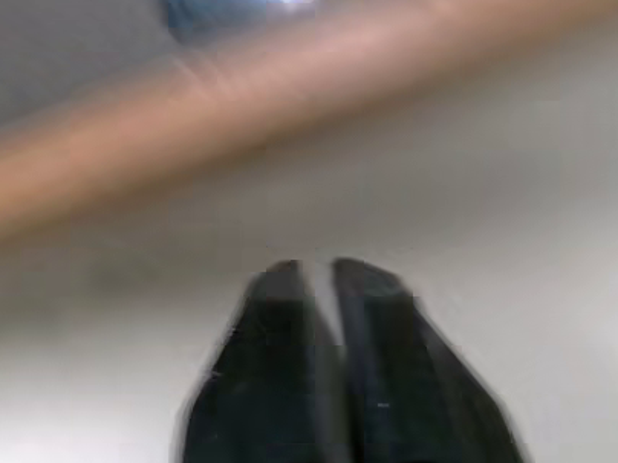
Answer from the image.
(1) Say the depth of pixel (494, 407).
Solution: The distance between the lens and pixel (494, 407) is 7.1 centimetres.
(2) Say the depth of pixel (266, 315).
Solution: The distance between the lens and pixel (266, 315) is 7.7 centimetres.
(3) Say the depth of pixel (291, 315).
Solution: The distance between the lens and pixel (291, 315) is 7.7 centimetres.
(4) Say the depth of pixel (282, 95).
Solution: The distance between the lens and pixel (282, 95) is 8.0 centimetres.
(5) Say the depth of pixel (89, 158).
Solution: The distance between the lens and pixel (89, 158) is 8.0 centimetres.
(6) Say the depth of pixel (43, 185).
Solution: The distance between the lens and pixel (43, 185) is 8.1 centimetres.
